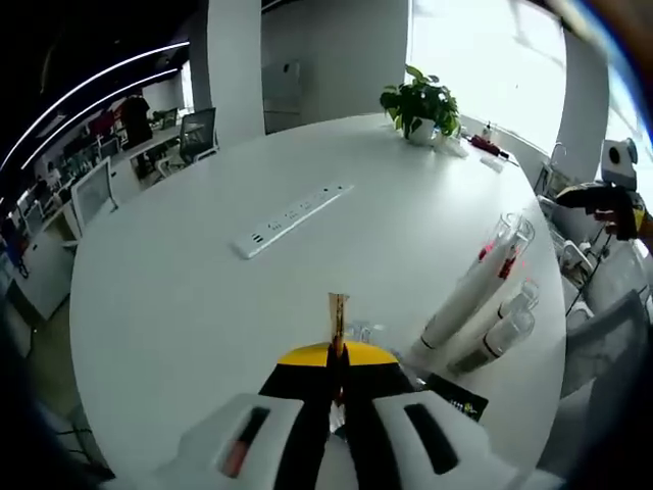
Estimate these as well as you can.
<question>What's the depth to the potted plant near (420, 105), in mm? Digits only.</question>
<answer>682</answer>
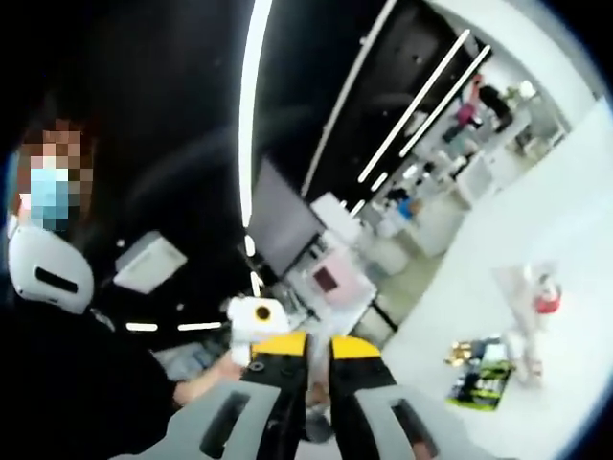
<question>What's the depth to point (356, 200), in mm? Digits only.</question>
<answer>5468</answer>
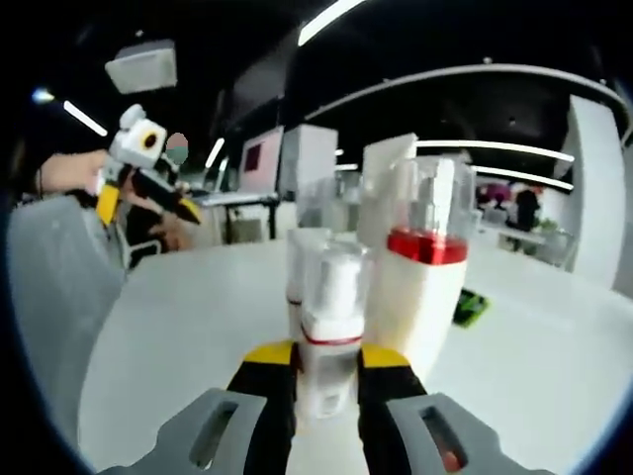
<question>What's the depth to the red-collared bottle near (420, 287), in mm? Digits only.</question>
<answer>89</answer>
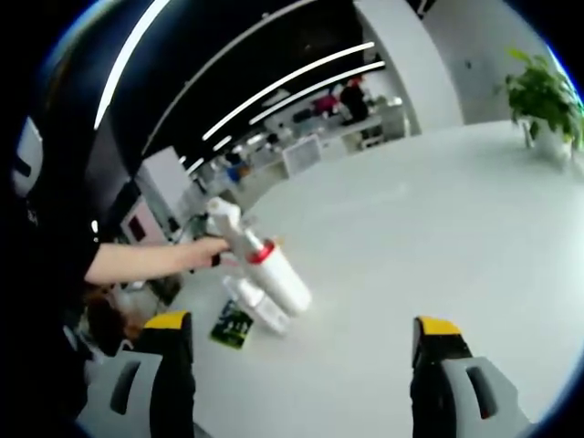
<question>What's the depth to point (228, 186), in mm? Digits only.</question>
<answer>2984</answer>
